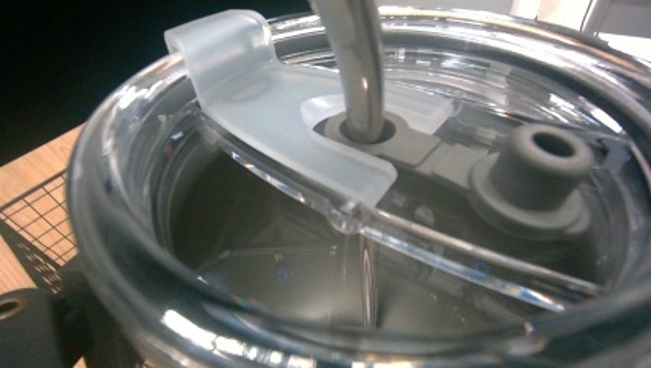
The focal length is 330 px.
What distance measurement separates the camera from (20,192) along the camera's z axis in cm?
35.7

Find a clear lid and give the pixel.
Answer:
(254, 129)

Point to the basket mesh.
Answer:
(37, 223)

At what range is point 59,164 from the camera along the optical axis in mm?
386

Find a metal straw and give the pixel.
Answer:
[356,63]
